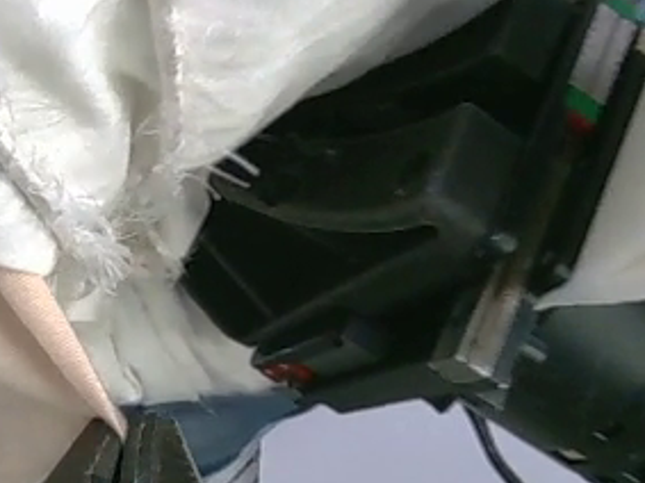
Estimate the distance between the camera and the point at x=267, y=274. -> 198 mm
Would the point at x=529, y=87 be more than 400 mm from the camera in this shot? Answer yes or no. -> no
Can you see whether the point at x=511, y=167 or the point at x=372, y=422 is farther from the camera? -> the point at x=372, y=422
I want to know how far the point at x=238, y=342 is from the camera. -> 204 mm
From where this photo was taken, how far away is the point at x=363, y=242? -> 170 mm
